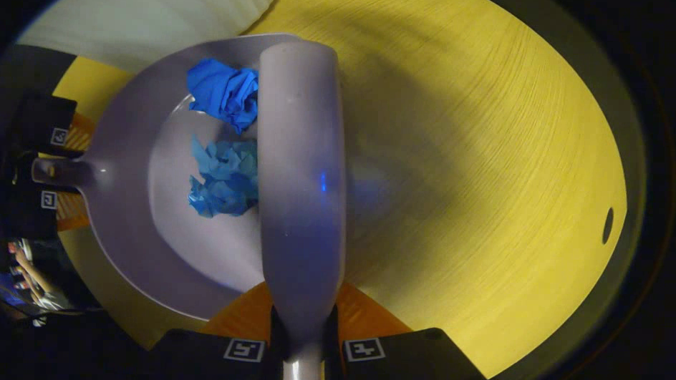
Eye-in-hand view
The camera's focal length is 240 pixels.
**Question:** By what amount is the spot at pixel x=140, y=142 deeper than the spot at pixel x=293, y=225?
**Answer:** ~52 millimeters

**Question:** How far does the spot at pixel x=462, y=250 lie from the point of view of this shot?
**Answer:** ~150 millimeters

**Question:** I'm wondering how far the spot at pixel x=452, y=254 is from the spot at pixel x=488, y=169.
**Answer:** ~74 millimeters

**Question:** Please tell me the depth of the spot at pixel x=470, y=69 as seen from the camera.
**Answer:** ~134 millimeters

**Question:** How far is the spot at pixel x=488, y=169 from me, looking through this camera?
**Answer:** ~142 millimeters

**Question:** How far back from the lens is the spot at pixel x=417, y=225?
**Answer:** ~148 millimeters

**Question:** Compute the depth of the spot at pixel x=452, y=254 in camera coordinates.
**Answer:** ~150 millimeters

